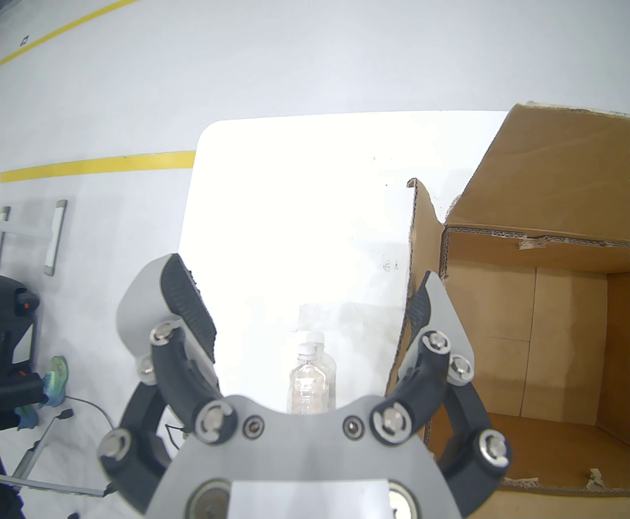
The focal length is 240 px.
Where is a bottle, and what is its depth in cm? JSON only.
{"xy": [307, 381], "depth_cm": 35.4}
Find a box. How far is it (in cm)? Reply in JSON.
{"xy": [515, 273], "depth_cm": 33.9}
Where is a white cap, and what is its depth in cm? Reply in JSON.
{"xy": [313, 335], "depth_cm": 39.6}
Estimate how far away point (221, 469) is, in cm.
5.0
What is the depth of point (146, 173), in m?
1.28
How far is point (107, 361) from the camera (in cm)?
118.0
